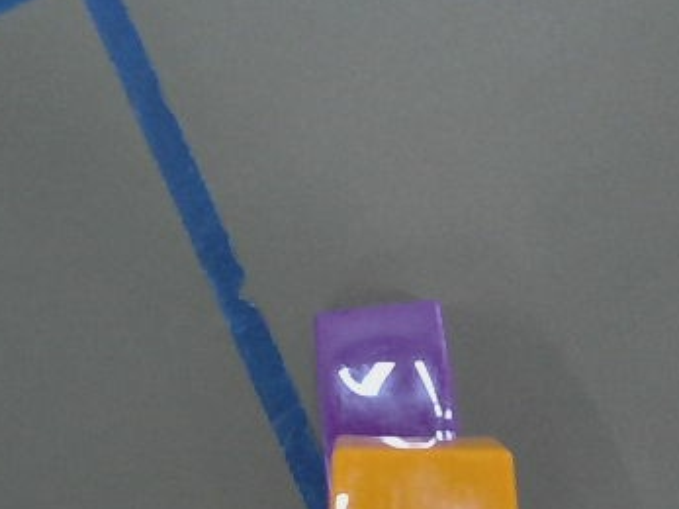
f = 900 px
Question: distance from camera to pixel column 71, row 30? Use cm.
Answer: Depth: 24.9 cm.

Question: How far off is pixel column 51, row 506 from whoever took this picture? Use cm.
Answer: Pixel column 51, row 506 sits about 23.6 cm away.

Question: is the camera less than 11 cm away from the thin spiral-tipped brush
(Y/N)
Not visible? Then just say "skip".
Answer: skip

Question: Say the depth of the purple block. Use cm. Not visible? Then just say "skip".
Answer: The depth is 21.3 cm.

